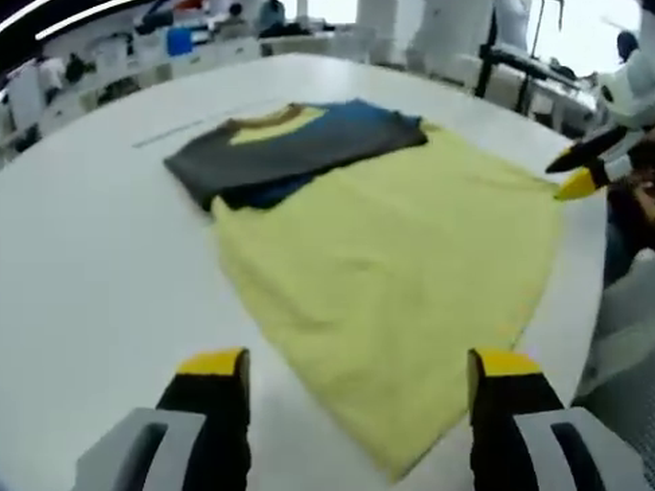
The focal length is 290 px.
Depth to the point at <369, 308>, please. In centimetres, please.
Looks like 16.7 cm.
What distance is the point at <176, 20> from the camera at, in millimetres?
Around 3801 mm.
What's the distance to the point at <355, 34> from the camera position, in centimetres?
It's roughly 205.9 cm from the lens.
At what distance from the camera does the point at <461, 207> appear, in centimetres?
I'd say 23.8 cm.
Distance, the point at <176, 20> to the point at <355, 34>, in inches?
I get 180.0 in.
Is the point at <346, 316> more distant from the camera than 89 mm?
Yes
